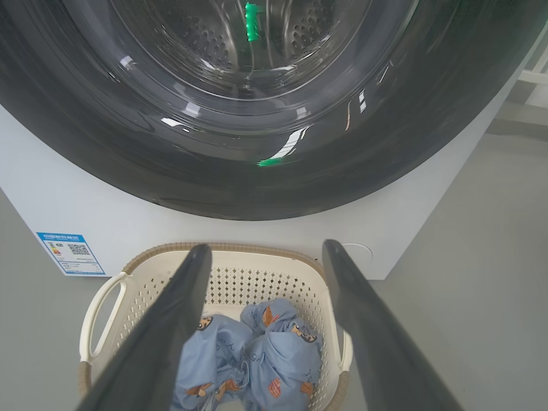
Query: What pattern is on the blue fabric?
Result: The blue fabric is printed with small orange and brown figures.
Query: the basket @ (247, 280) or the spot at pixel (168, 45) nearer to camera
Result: the spot at pixel (168, 45)
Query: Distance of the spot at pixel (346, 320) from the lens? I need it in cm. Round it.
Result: 8 cm
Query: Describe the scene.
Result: A white front-loading washing machine with a round dark door stands on a grey floor, with a blue and white label on its lower left. In front of it is a cream basket with holes in its sides, holding blue printed fabric. Two dark gripper fingers reach in from the bottom of the view.
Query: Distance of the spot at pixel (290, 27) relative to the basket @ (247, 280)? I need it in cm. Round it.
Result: 34 cm
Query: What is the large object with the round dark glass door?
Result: A front-loading washing machine
